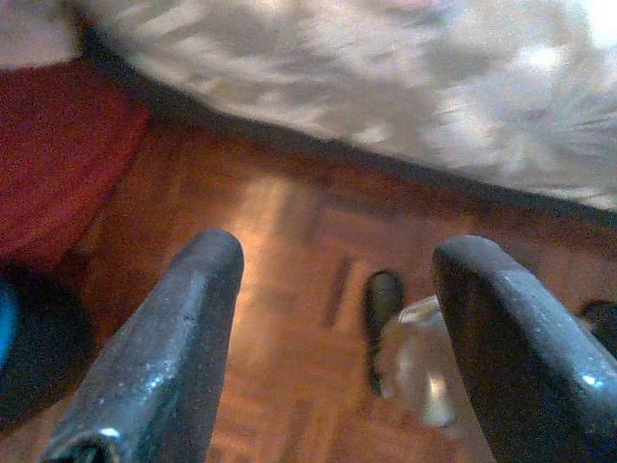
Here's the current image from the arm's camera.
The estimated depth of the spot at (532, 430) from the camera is 6 cm.
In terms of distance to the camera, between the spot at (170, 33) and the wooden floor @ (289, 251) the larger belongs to the wooden floor @ (289, 251).
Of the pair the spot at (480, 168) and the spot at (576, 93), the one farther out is the spot at (480, 168).
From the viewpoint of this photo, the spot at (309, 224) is 69 cm away.
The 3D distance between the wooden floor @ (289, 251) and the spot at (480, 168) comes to 36 cm.
